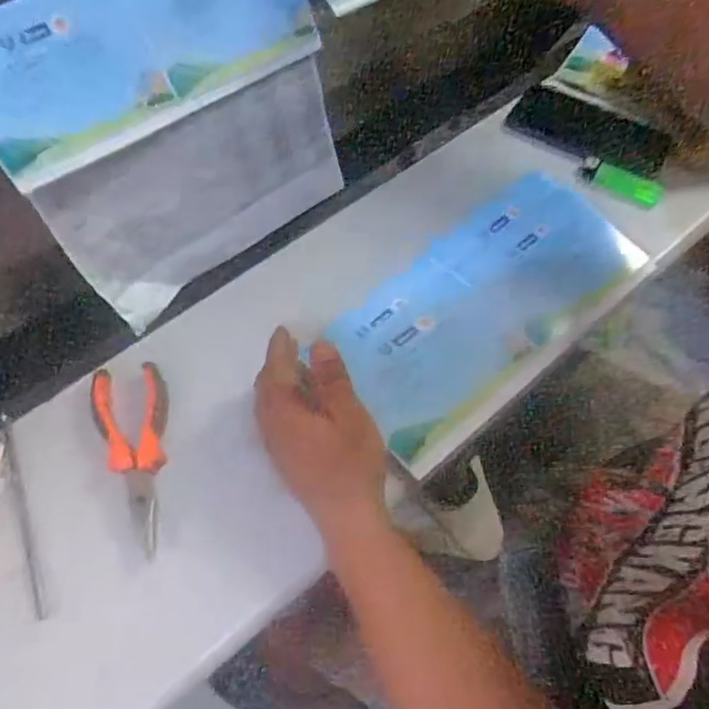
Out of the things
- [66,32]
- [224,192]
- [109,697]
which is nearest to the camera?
[109,697]

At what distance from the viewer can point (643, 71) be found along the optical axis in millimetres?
682

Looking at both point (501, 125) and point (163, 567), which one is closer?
point (163, 567)

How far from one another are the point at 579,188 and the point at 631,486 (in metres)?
0.296

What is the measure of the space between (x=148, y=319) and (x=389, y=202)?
0.854 feet

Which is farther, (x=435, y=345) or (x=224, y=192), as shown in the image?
(x=224, y=192)

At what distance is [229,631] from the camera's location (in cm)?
42.9

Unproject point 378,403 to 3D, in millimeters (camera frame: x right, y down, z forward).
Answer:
(19, 39, 492)

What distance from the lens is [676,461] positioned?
0.474m

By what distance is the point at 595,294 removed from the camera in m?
0.554

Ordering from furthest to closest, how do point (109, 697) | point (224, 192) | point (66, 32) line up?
point (224, 192) → point (66, 32) → point (109, 697)

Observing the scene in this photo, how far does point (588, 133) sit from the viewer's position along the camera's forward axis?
0.661m

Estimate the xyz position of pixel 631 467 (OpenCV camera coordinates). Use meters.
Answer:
(0.224, 0.092, 0.506)

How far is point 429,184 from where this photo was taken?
24.20 inches

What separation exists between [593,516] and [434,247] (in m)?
0.262

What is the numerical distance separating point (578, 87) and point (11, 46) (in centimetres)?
55.6

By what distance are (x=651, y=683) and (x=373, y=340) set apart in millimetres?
300

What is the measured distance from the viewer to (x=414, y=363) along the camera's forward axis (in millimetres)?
509

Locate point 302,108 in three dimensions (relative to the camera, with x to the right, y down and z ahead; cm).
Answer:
(-5.3, -24.7, 62.7)

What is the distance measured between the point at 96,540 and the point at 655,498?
411 millimetres

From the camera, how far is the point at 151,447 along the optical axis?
1.544 ft

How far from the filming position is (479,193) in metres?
0.613

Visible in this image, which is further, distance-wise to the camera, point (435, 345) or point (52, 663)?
point (435, 345)
